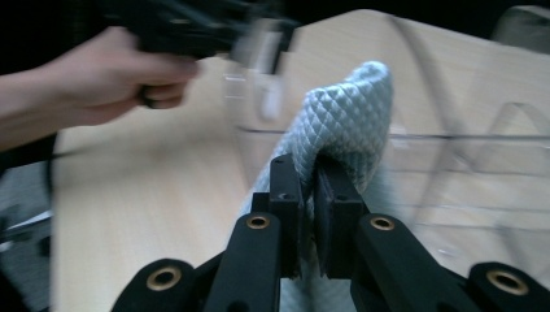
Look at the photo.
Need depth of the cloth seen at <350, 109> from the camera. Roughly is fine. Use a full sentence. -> The distance from the camera to the cloth seen at <350, 109> comes out to 3 in.
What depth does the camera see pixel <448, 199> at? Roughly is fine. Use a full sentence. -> The camera sees pixel <448, 199> at a depth of 9 in.
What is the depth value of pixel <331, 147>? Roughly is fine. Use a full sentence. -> From the viewpoint of this photo, pixel <331, 147> is 4 in away.
